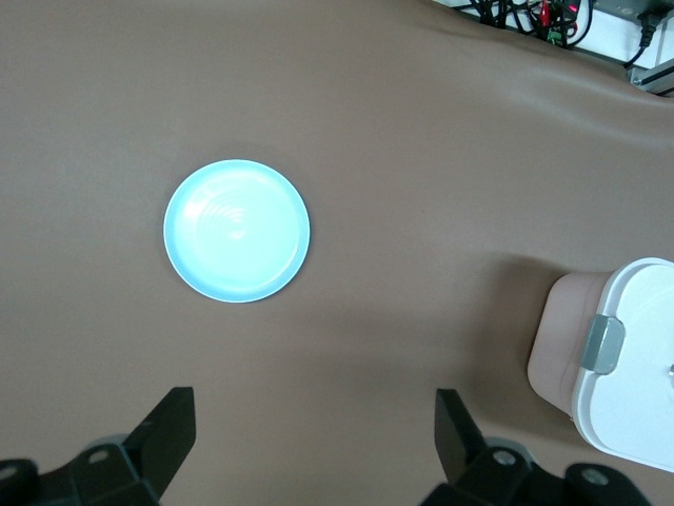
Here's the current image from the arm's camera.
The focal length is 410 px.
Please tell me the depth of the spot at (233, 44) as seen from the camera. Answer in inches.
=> Roughly 21.4 inches.
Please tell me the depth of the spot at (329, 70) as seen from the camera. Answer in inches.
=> Roughly 22.2 inches.
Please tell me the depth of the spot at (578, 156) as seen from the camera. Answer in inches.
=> Roughly 24.7 inches.
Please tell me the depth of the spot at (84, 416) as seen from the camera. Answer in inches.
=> Roughly 20.5 inches.
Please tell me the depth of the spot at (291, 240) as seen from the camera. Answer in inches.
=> Roughly 21.8 inches.
